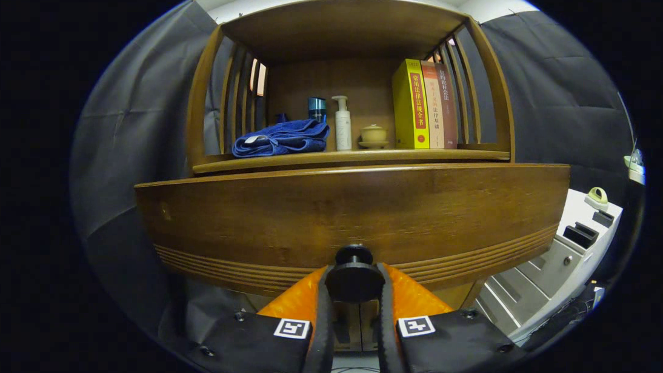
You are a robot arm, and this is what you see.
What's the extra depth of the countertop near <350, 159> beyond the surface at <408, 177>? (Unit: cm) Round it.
11
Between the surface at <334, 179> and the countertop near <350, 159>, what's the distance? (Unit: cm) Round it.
11
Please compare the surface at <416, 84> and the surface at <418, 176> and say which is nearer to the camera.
surface at <418, 176>
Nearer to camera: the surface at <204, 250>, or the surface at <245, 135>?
surface at <204, 250>
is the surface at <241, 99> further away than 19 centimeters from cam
Yes
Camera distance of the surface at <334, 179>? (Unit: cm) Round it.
15
